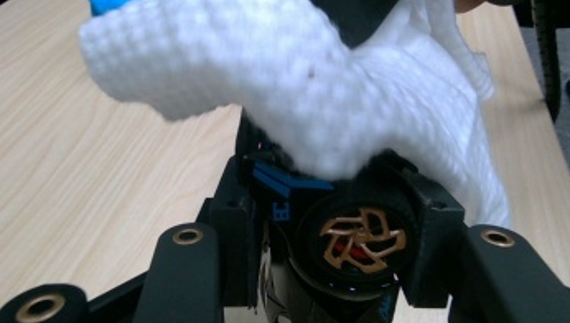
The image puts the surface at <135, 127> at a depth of 0.283 m.
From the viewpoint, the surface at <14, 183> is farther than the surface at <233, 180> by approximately 0.173 m.
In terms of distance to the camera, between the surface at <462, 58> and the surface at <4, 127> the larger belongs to the surface at <4, 127>.
